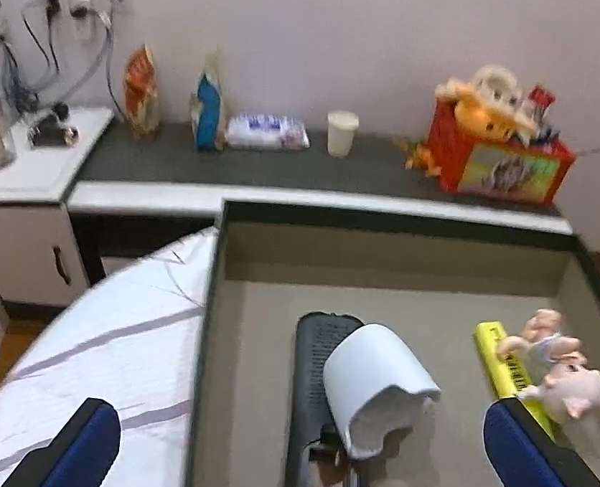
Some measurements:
How far is pixel (560, 419) from where the picture was taken?
Answer:
21.4 cm
What is the depth value of pixel (76, 333)?
Answer:
26.0 cm
Need to know if pixel (210, 171) is further from the camera than pixel (201, 336). Reply YES or NO.
Answer:
YES
Depth to pixel (90, 183), please.
Answer:
88.5 cm
